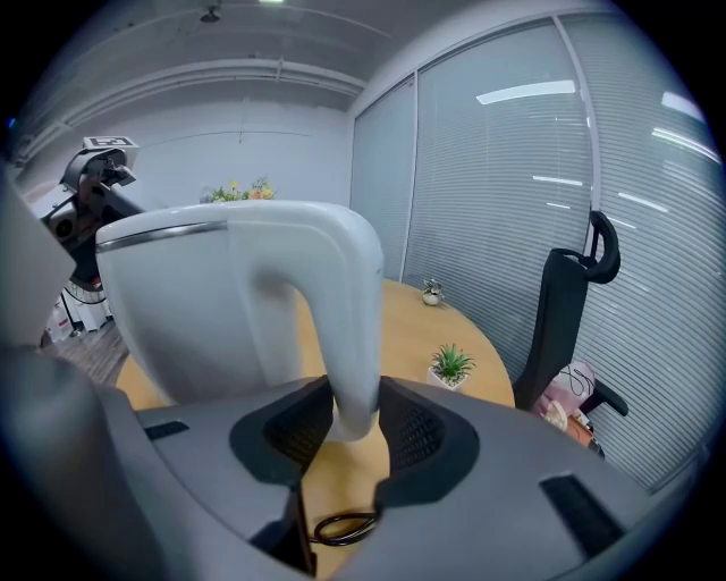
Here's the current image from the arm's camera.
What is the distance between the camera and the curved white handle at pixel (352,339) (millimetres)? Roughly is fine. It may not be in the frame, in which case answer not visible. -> 67 millimeters.
